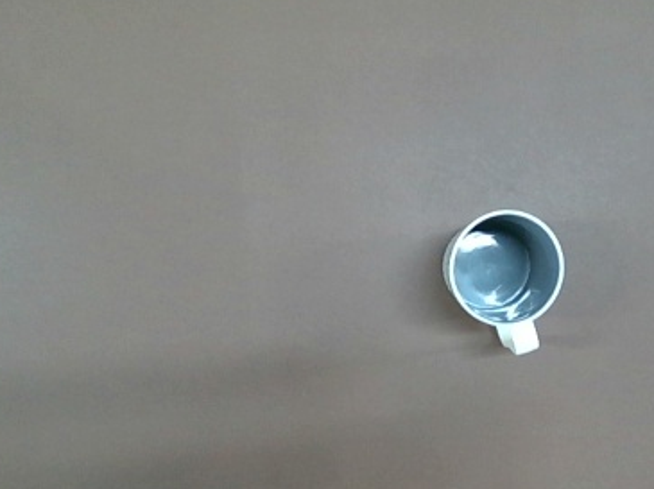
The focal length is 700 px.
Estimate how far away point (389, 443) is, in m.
0.607
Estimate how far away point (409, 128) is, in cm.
57.4
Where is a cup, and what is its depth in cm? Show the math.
Pixel: (504, 267)
Edges: (474, 316), (551, 230)
Span in the image = sqrt((551 - 474)^2 + (316 - 230)^2) = 115 px
Physical span ≈ 9.6 cm
Distance = focal length * physical span / span in the image = 700 * 9.6 / 115 = 58.4 cm
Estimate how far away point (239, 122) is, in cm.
57.0
